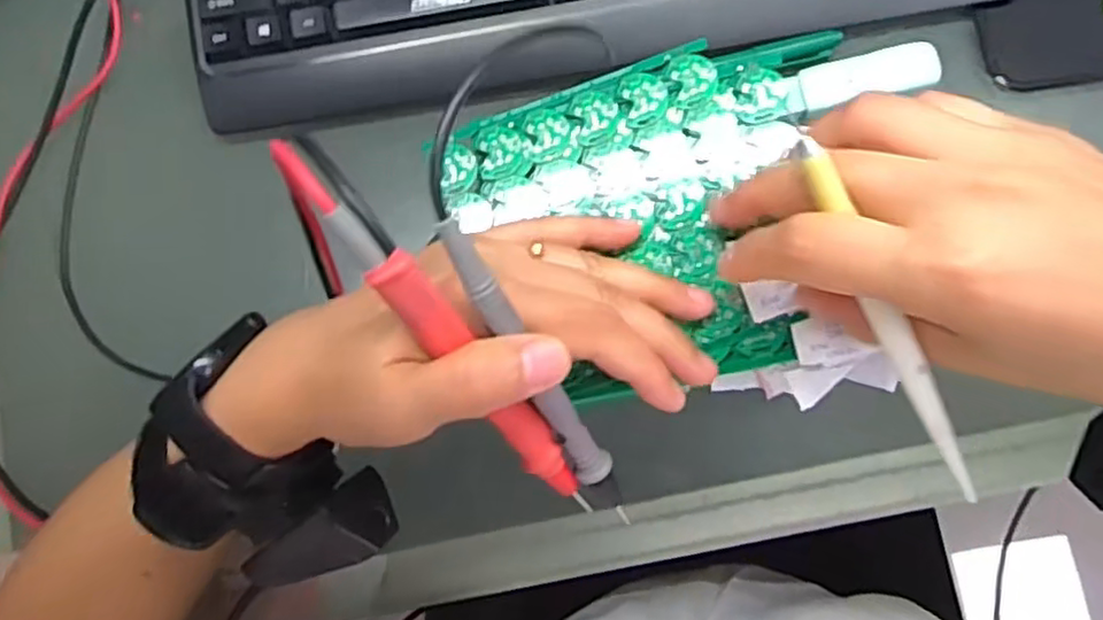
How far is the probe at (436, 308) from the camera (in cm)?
22.5
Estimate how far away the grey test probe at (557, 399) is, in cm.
23.6
